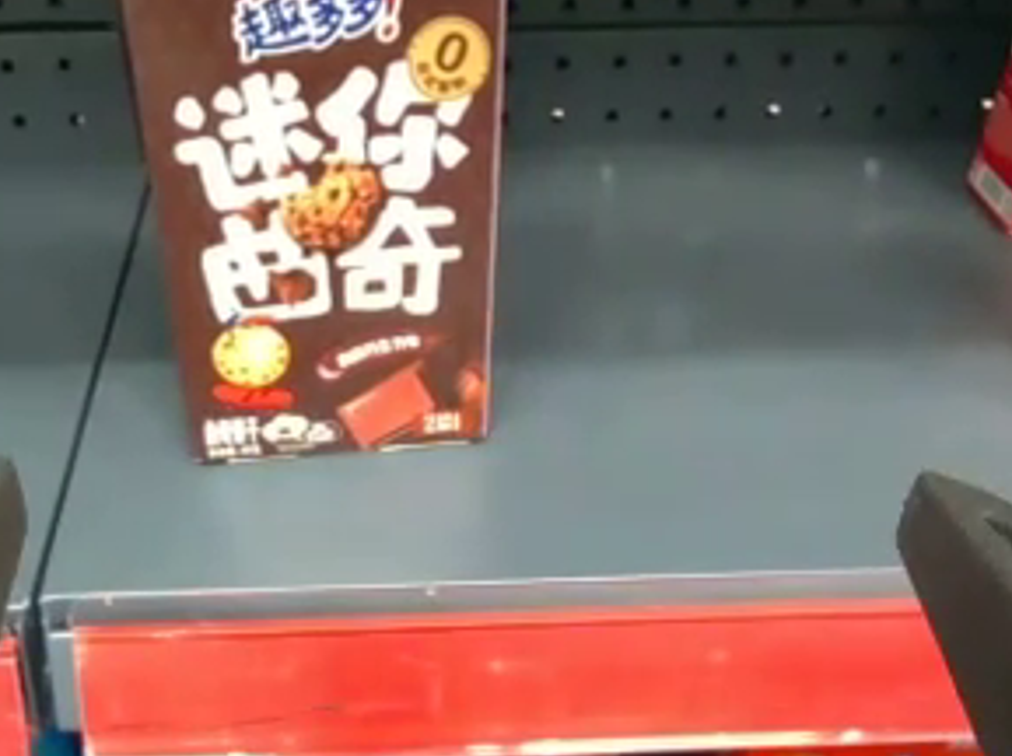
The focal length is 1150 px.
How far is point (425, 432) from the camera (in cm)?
33.9
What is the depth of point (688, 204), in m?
0.460
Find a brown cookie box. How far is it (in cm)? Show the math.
Position in the image: (313, 180)
Edge pixels: (152, 183), (498, 183)
Span in the image = 498 - 152 = 346 px
Real span ≈ 8.7 cm
Depth = focal length * real span / span in the image = 1150 * 8.7 / 346 = 28.9 cm
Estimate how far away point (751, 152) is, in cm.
49.7
